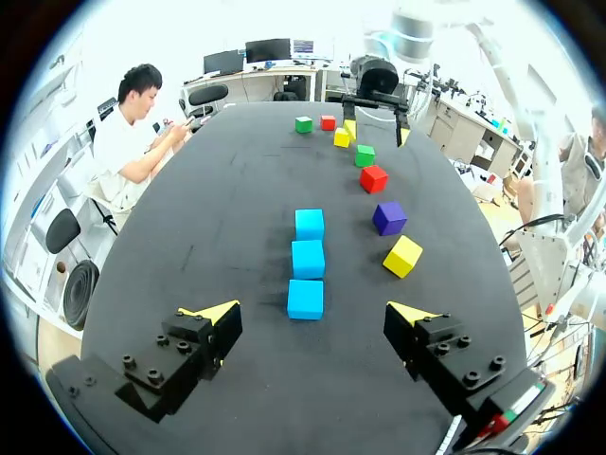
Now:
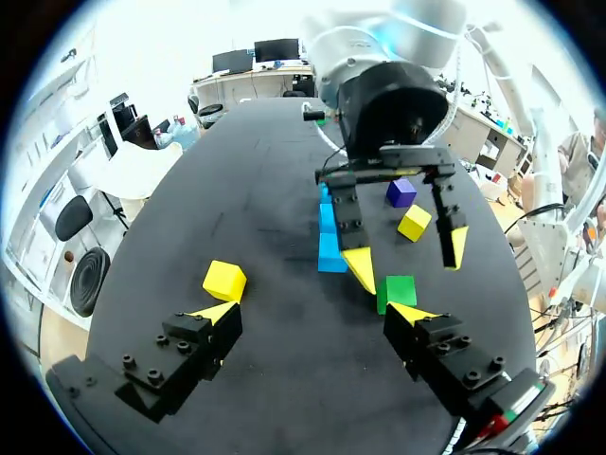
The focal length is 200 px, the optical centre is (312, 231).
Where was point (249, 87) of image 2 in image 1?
[240, 88]
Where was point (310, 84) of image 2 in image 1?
[301, 85]
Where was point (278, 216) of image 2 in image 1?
[251, 249]
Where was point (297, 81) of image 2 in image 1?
[288, 81]
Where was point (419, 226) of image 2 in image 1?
[409, 261]
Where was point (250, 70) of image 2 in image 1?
[240, 71]
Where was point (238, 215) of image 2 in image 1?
[209, 247]
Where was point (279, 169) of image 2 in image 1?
[256, 189]
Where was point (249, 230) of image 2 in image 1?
[221, 266]
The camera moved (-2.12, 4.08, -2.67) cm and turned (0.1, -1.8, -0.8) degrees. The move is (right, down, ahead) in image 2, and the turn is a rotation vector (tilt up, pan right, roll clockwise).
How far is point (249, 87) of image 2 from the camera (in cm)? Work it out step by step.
Same point in image 1: (240, 88)
Lens distortion: too large to triangulate
Estimated depth ≈ 219.6 cm
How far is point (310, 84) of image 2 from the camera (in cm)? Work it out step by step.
Same point in image 1: (301, 85)
Lens distortion: too large to triangulate
Estimated depth ≈ 188.2 cm
